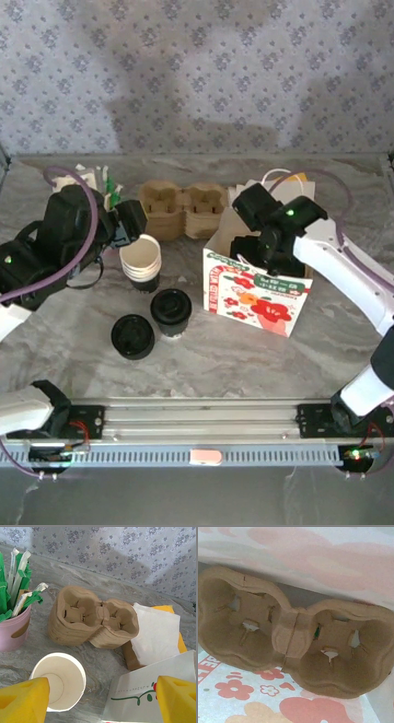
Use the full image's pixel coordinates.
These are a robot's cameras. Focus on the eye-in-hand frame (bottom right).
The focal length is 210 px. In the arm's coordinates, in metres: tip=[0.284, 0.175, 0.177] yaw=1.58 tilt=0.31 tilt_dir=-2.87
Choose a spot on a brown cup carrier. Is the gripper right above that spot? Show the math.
Brown cup carrier: at (296, 641)
Going straight down, the gripper lands at: (302, 640)
Gap right in the image ≈ -0.005 m
Gap up in the image ≈ -0.001 m
Image right, in the arm's axes = (cos(yaw), sin(yaw)) = (cos(1.58), sin(1.58)) = (-0.009, 1.000)
Image up, in the arm's axes = (-sin(yaw), cos(yaw)) = (-1.000, -0.009)
Move = gap right × image right + gap up × image up = -0.005 × (-0.009, 1.000) + (-0.001) × (-1.000, -0.009) = (0.001, -0.005) m
Target = tip + move = (0.284, 0.175) + (0.001, -0.005) = (0.285, 0.170) m
Length of the move = √(0.001² + (-0.005)²) = 0.005 m
Lined up (within 0.02 m)? 0.005 < 0.02, so yes
